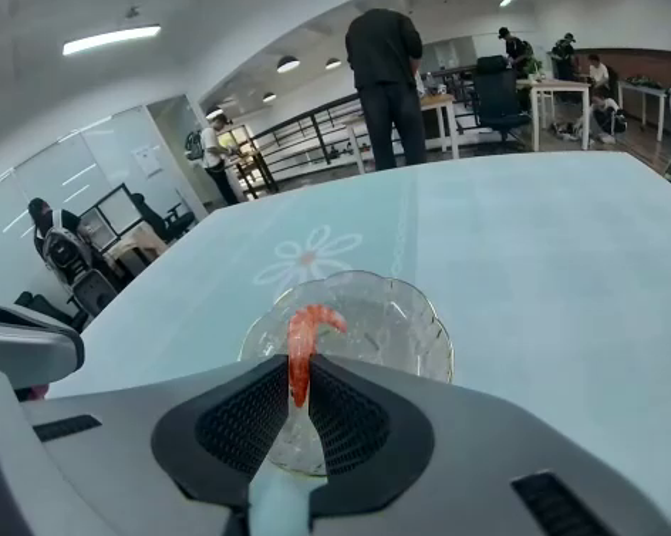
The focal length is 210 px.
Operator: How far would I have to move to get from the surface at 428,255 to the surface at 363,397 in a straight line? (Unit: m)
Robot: Looks like 0.188 metres.
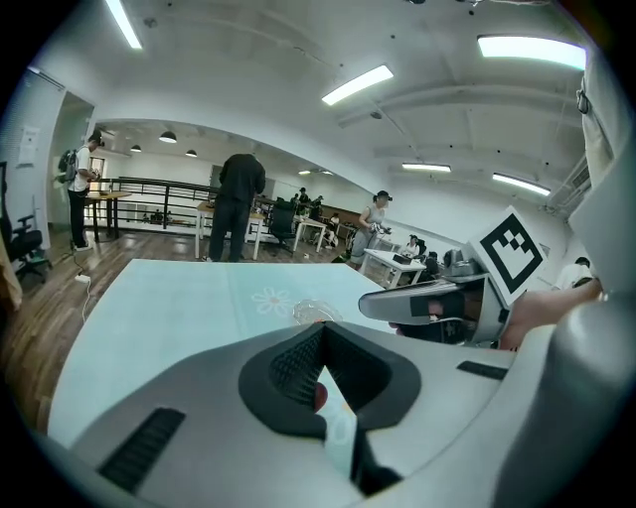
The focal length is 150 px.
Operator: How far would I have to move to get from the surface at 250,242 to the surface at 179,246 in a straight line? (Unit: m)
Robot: Looks like 1.382 metres.
